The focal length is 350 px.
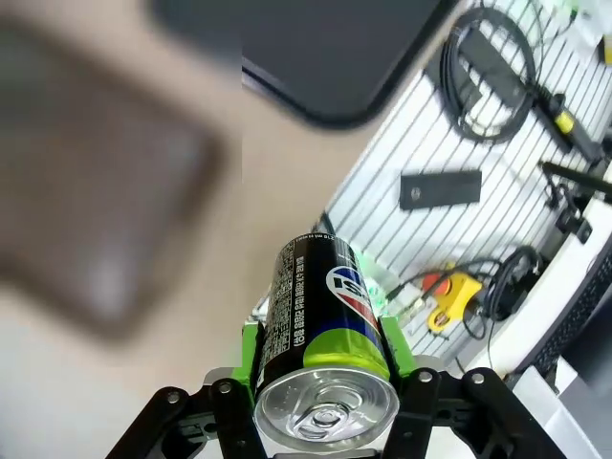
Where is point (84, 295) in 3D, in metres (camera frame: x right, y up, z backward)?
(-0.260, -0.073, -0.348)

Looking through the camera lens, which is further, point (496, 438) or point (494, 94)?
point (494, 94)

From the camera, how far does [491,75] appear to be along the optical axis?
18.40 inches

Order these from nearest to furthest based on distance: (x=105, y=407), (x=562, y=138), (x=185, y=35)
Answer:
(x=185, y=35)
(x=105, y=407)
(x=562, y=138)

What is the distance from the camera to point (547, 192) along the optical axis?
1.795 ft

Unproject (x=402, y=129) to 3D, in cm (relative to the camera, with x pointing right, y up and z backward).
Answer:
(14.6, 15.8, -49.6)

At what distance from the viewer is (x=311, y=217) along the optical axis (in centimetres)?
36.3

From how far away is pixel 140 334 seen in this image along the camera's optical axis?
381 mm

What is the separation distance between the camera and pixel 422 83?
474 millimetres

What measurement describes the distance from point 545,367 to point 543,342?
125 mm

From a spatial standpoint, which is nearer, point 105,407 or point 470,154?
point 105,407

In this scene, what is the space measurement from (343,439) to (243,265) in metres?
0.276

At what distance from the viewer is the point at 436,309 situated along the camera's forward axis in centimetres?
60.6

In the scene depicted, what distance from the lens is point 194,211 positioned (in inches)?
13.08

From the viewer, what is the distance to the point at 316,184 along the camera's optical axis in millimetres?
349

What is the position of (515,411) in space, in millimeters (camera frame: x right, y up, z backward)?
(61, -51, -78)

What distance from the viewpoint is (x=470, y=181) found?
0.535 meters

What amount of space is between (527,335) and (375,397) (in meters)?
0.758

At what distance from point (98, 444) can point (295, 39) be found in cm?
70.9

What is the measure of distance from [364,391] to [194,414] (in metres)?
0.054

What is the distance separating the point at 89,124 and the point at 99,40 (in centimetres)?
8.4

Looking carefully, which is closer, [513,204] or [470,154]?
[470,154]

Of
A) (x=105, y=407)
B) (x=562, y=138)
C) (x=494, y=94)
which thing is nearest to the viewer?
(x=105, y=407)
